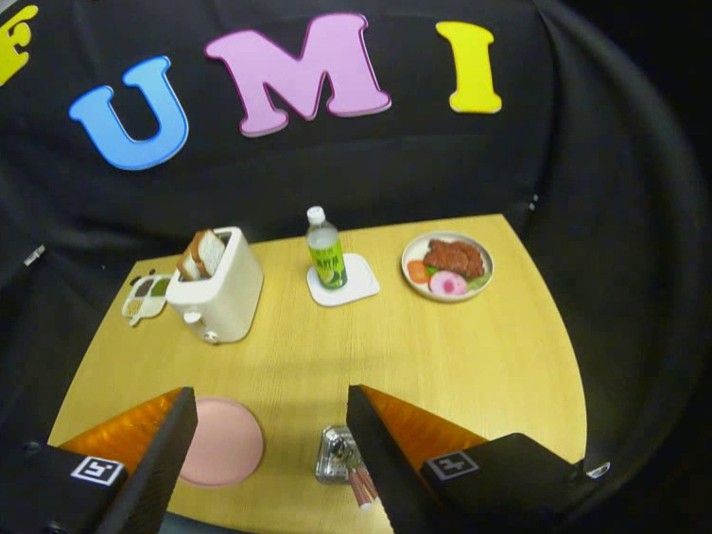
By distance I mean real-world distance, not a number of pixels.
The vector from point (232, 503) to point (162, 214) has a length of 851 mm.
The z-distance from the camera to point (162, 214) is 759 mm.
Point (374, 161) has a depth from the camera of 739 mm.
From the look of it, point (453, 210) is 886 mm from the camera.
